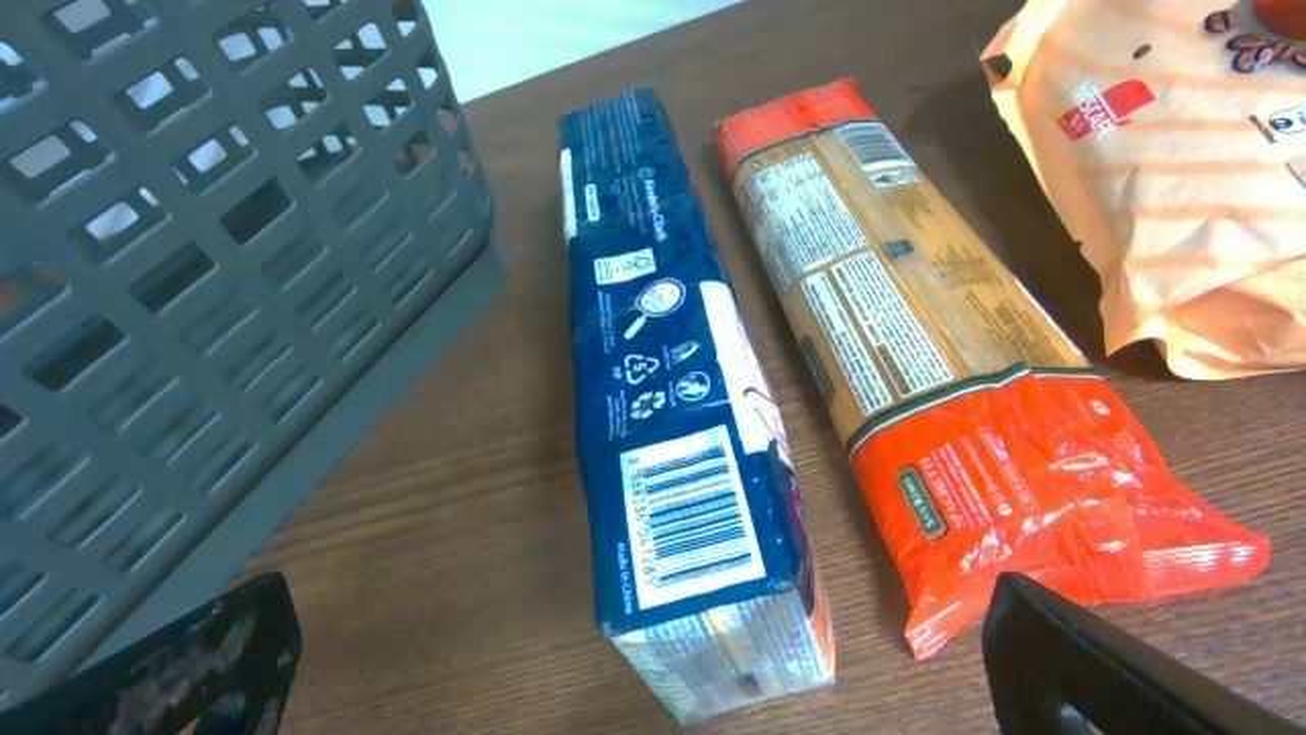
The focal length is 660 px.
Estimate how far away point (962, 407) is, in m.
0.214
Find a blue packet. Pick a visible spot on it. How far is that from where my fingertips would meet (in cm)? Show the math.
Where the fingertips would meet: pixel (645, 608), depth ≈ 9.5 cm
Blue packet: pixel (674, 427), depth ≈ 18.5 cm
Forward = object depth − fingertip depth = 18.5 − 9.5 = 9.0 cm
Right of the fingertips ≈ 0.8 cm
Down from the fingertips ≈ -1.7 cm
Total distance = √(forward² + right² + down²) = √(9.0² + 0.8² + (-1.7)²) = 9.2 cm
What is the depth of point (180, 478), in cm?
25.0
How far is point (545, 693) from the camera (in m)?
0.220
